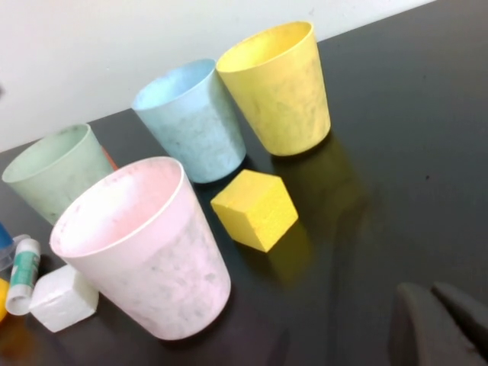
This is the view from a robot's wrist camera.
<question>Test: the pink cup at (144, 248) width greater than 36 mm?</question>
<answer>yes</answer>
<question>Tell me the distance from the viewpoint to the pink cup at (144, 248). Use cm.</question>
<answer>about 21.3 cm</answer>
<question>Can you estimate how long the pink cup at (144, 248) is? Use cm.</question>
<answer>about 10.5 cm</answer>
